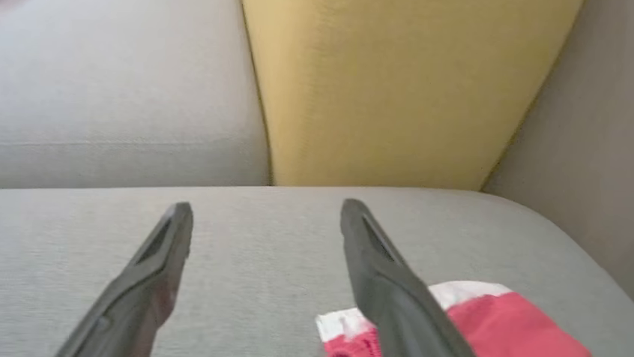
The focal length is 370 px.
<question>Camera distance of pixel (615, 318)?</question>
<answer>roughly 0.336 m</answer>
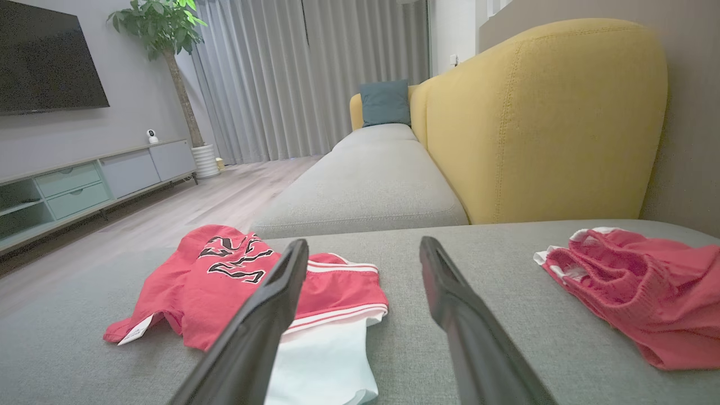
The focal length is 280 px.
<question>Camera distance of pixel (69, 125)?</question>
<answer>roughly 2.085 m</answer>
